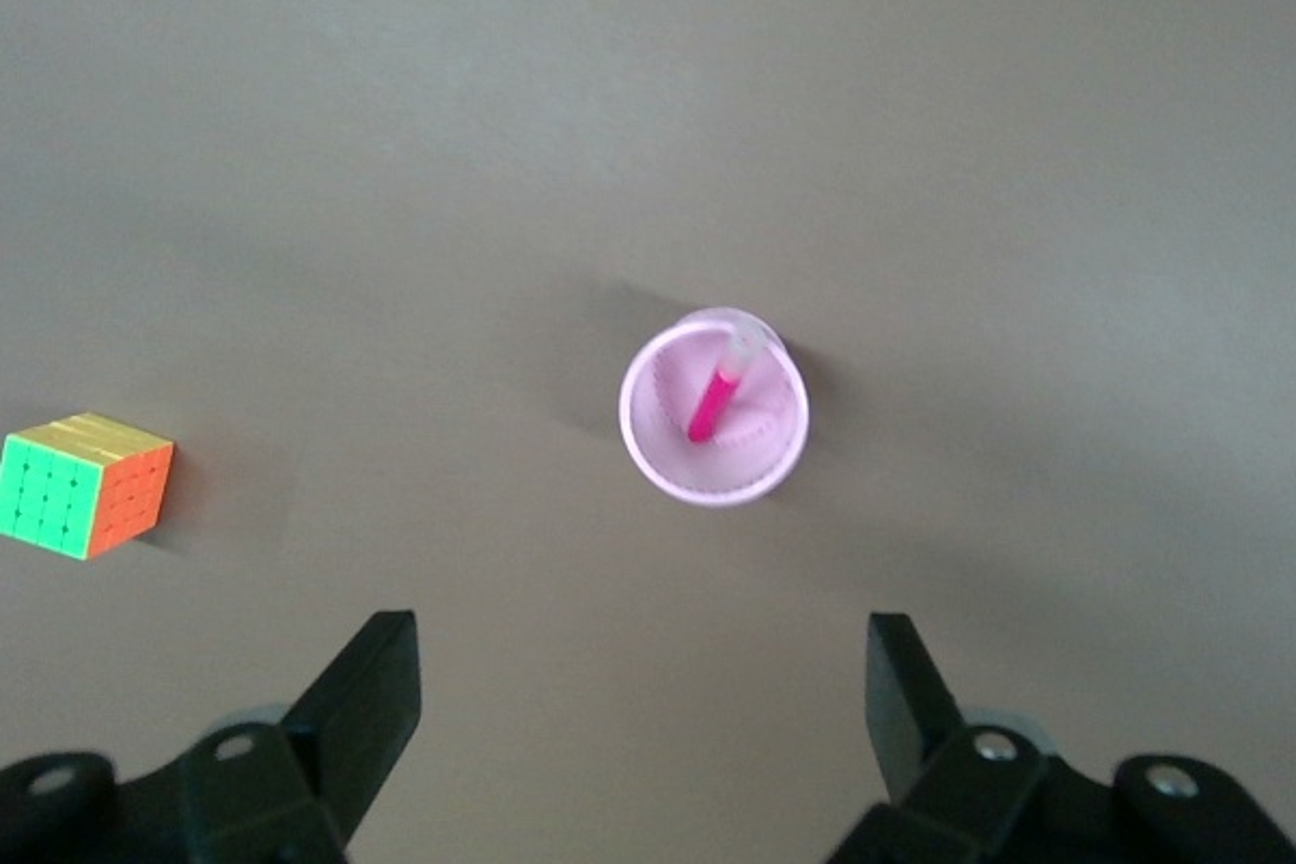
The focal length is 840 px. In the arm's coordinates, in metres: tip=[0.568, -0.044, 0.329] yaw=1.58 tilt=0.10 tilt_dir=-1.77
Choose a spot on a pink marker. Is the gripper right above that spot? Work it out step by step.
Pink marker: at (745, 345)
Spot straight below the gripper: (732, 422)
Gap right in the image ≈ 0.012 m
Gap up in the image ≈ 0.052 m
Image right, in the arm's axes = (cos(yaw), sin(yaw)) = (cos(1.58), sin(1.58)) = (-0.009, 1.000)
Image up, in the arm's axes = (-sin(yaw), cos(yaw)) = (-1.000, -0.009)
Move = gap right * image right + gap up * image up = 0.012 * (-0.009, 1.000) + 0.052 * (-1.000, -0.009) = (-0.052, 0.012) m
Target = tip + move = (0.568, -0.044) + (-0.052, 0.012) = (0.516, -0.032) m
Length of the move = sqrt((-0.052)^2 + 0.012^2) = 0.053 m
Lined up (within 0.02 m)? 0.053 >= 0.02, so no
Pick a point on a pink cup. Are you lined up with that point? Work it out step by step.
Pink cup: at (755, 449)
Spot straight below the gripper: (732, 422)
Gap right in the image ≈ 0.015 m
Gap up in the image ≈ -0.010 m
Image right, in the arm's axes = (cos(yaw), sin(yaw)) = (cos(1.58), sin(1.58)) = (-0.009, 1.000)
Image up, in the arm's axes = (-sin(yaw), cos(yaw)) = (-1.000, -0.009)
Move = gap right * image right + gap up * image up = 0.015 * (-0.009, 1.000) + (-0.010) * (-1.000, -0.009) = (0.010, 0.015) m
Target = tip + move = (0.568, -0.044) + (0.010, 0.015) = (0.578, -0.029) m
Length of the move = sqrt(0.010^2 + 0.015^2) = 0.018 m
Lined up (within 0.02 m)? 0.018 < 0.02, so yes
